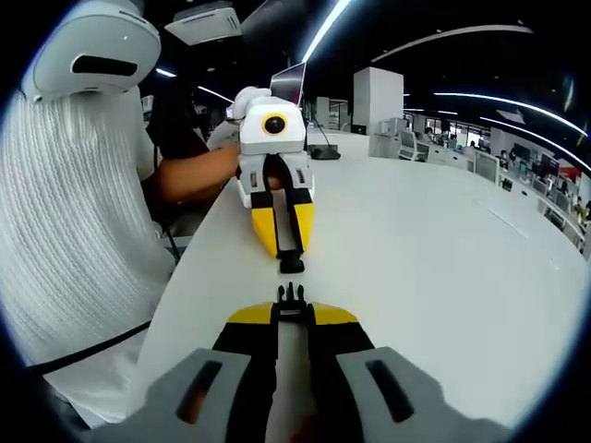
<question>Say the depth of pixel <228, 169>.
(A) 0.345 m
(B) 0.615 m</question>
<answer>A</answer>
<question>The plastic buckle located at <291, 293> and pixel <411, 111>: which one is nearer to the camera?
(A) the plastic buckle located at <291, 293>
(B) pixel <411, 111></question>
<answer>A</answer>
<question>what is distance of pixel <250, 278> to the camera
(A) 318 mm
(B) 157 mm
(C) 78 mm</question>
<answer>B</answer>
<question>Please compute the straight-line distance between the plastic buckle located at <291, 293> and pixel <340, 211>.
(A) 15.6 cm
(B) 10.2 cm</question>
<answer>A</answer>
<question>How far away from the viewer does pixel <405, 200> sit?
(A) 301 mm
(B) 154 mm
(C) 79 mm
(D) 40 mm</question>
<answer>A</answer>
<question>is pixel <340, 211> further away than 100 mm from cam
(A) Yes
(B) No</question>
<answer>A</answer>
